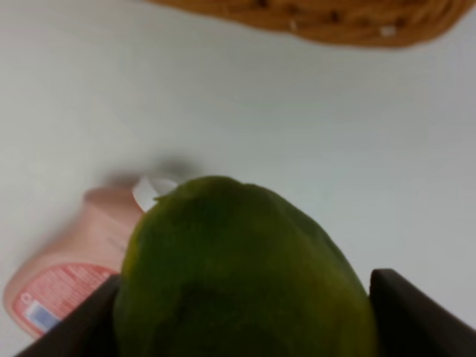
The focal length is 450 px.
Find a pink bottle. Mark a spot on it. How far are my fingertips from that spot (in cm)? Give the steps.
Where the fingertips would meet: pixel (249, 292), depth: about 12.0 cm
Pink bottle: pixel (71, 260), depth: about 24.1 cm
Forward = object depth - fingertip depth = 24.1 - 12.0 = 12.1 cm
Right of the fingertips: about -9.2 cm
Down from the fingertips: about 1.3 cm
Distance = sqrt(forward^2 + right^2 + down^2) = sqrt(12.1^2 + (-9.2)^2 + 1.3^2) = 15.3 cm
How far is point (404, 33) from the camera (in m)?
0.18
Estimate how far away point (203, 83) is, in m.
0.25
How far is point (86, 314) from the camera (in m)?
0.10
